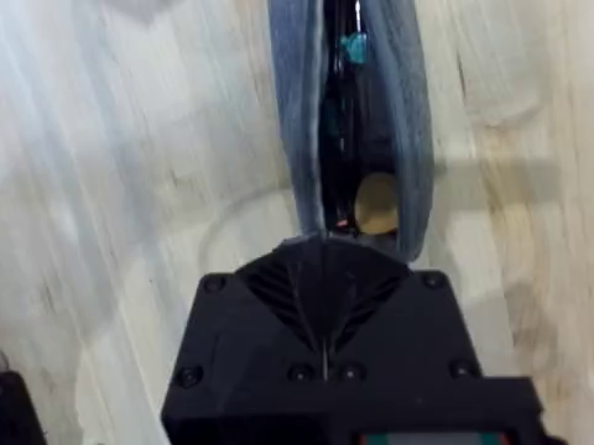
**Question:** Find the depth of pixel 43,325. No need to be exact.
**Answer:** Pixel 43,325 sits about 0.37 m away.

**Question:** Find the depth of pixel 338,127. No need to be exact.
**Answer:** Pixel 338,127 sits about 0.28 m away.

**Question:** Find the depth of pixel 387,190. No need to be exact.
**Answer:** Pixel 387,190 sits about 0.28 m away.

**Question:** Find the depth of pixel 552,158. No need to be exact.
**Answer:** Pixel 552,158 sits about 0.29 m away.

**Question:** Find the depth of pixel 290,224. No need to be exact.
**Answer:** Pixel 290,224 sits about 0.32 m away.

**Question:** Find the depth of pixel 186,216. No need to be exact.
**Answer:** Pixel 186,216 sits about 0.33 m away.

